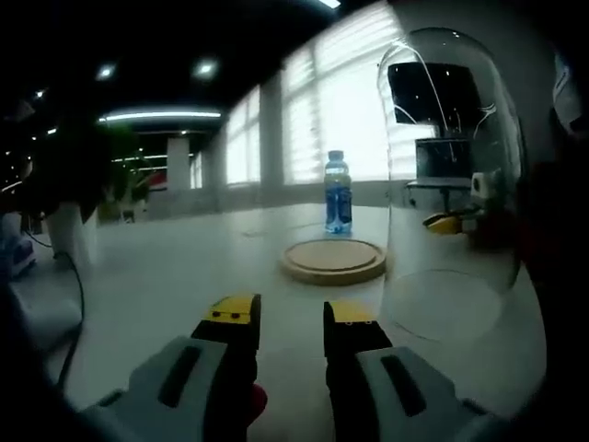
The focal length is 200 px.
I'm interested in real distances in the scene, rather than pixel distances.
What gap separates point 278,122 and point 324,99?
2.946 feet

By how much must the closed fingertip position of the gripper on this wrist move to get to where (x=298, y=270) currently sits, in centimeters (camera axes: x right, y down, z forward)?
(0.1, 2.5, 13.8)

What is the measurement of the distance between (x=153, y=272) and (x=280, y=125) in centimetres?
254.9

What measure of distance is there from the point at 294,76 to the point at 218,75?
1.467m

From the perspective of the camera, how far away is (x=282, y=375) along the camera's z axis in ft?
0.334

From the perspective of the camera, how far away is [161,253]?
1.280 ft

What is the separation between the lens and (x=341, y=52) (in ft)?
4.749

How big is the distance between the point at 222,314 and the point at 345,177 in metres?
0.453

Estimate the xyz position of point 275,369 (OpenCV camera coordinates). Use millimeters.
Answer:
(-18, 111, 107)

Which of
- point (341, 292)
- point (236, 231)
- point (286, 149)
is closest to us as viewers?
point (341, 292)

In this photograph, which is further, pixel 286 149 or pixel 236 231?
pixel 286 149

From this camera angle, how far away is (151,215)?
95.2cm

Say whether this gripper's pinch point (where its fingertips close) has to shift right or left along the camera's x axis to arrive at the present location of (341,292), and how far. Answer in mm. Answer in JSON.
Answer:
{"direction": "right", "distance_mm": 54}

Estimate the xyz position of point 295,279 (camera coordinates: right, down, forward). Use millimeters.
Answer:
(-6, 91, 269)

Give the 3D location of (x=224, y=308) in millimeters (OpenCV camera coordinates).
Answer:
(-40, 49, 89)

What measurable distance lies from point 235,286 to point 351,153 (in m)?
1.647

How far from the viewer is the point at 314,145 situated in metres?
2.011

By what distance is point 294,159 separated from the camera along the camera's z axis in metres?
2.315

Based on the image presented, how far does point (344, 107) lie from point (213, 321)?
192.2 centimetres

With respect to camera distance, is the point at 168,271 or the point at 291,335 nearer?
the point at 291,335

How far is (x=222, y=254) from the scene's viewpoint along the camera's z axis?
39.6cm

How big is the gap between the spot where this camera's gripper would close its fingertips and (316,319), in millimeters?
71

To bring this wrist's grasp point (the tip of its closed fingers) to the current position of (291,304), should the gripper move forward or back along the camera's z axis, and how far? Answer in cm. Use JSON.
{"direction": "forward", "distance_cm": 7.8}

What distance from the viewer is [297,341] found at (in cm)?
14.1

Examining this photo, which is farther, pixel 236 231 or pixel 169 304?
pixel 236 231

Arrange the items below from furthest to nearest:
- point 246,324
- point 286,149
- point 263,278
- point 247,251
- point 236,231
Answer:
point 286,149, point 236,231, point 247,251, point 263,278, point 246,324

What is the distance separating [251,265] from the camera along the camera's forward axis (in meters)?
0.328
